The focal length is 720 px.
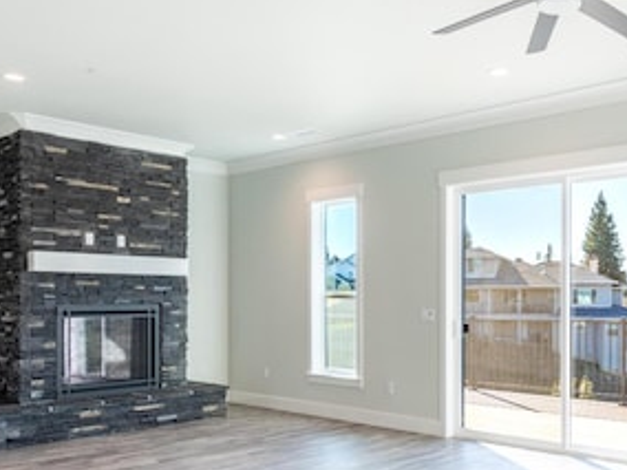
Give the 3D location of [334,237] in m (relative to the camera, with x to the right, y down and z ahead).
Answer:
(0.25, 0.04, 7.78)

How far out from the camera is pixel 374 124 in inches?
266

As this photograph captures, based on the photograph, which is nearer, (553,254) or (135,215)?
(553,254)

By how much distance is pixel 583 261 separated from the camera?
17.8 ft

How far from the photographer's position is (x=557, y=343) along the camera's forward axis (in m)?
5.55

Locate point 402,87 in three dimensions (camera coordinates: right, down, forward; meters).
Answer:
(0.69, -1.10, 5.53)

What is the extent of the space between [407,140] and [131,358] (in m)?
3.52

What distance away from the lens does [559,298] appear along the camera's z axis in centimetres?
555

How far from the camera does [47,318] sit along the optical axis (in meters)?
7.00

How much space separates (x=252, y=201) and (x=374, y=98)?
3.09 metres

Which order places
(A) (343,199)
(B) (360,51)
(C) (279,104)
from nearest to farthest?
(B) (360,51), (C) (279,104), (A) (343,199)

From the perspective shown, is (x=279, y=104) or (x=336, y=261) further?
(x=336, y=261)

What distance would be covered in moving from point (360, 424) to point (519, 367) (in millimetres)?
1863

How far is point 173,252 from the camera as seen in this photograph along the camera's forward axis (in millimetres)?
7933

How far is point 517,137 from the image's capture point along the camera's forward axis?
19.5 feet

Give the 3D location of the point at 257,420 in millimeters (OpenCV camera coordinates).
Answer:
(-556, 1903, 7416)

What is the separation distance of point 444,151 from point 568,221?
144cm

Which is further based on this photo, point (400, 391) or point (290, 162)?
point (290, 162)

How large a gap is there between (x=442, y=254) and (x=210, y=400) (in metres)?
2.91

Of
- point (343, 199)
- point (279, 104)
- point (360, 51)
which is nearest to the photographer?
point (360, 51)

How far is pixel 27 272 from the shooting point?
693cm

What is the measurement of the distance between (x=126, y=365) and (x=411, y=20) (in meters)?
4.83

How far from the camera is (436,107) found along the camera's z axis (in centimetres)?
606
